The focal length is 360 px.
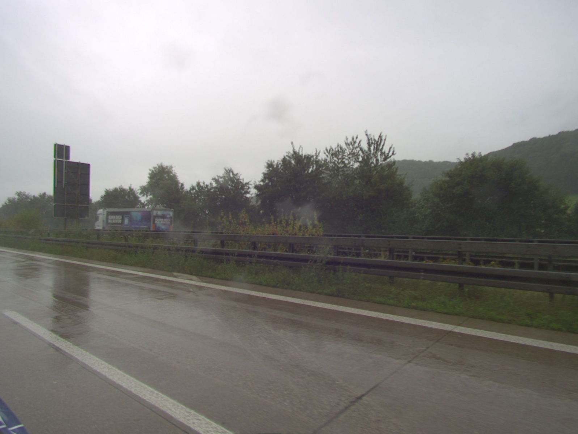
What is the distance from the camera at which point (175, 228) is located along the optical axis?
36.7m

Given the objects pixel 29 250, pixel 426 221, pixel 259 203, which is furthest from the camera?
pixel 259 203

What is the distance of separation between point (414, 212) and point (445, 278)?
2679cm

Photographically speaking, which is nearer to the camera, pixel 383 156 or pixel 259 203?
pixel 383 156

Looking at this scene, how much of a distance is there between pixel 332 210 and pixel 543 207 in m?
17.0

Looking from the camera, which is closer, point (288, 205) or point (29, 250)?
point (29, 250)

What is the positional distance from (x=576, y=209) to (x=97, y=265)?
98.0ft

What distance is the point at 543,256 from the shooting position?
579 cm

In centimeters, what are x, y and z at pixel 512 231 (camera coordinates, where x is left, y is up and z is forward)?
(-1646, -101, 2736)

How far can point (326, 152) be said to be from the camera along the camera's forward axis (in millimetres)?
38002

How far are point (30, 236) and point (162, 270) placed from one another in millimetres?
15981

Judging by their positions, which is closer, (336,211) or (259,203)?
(336,211)

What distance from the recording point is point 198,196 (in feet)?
165

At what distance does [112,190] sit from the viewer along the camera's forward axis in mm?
64075

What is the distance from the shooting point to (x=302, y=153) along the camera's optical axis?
40980mm

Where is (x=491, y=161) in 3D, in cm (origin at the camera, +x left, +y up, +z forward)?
(-1560, 421, 2861)

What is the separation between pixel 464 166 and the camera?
95.3 feet

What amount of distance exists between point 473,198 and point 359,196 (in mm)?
9196

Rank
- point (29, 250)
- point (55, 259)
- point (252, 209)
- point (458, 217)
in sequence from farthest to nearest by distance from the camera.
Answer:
1. point (252, 209)
2. point (458, 217)
3. point (29, 250)
4. point (55, 259)

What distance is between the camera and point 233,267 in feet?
33.5

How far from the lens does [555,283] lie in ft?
18.2

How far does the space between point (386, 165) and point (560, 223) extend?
45.6 ft

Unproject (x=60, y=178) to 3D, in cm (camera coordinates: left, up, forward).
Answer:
(1334, 218, 2048)
